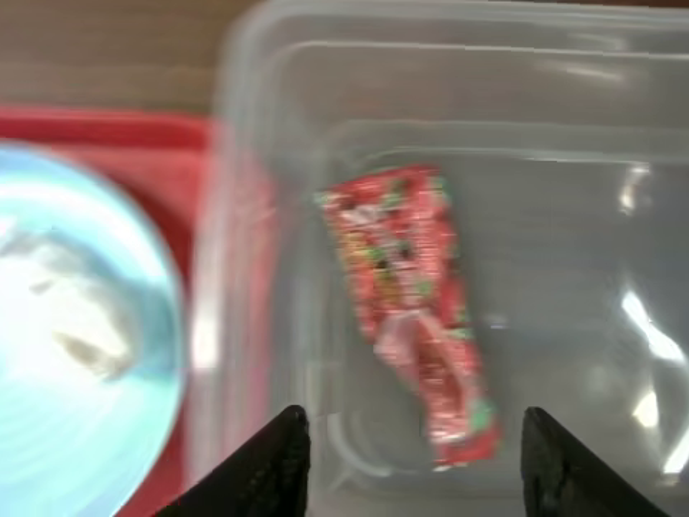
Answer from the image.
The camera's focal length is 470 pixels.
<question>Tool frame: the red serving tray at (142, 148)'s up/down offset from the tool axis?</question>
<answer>26 mm up.</answer>
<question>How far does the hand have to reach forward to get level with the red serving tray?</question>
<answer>150 mm.</answer>
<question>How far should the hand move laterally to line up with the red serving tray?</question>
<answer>131 mm left.</answer>
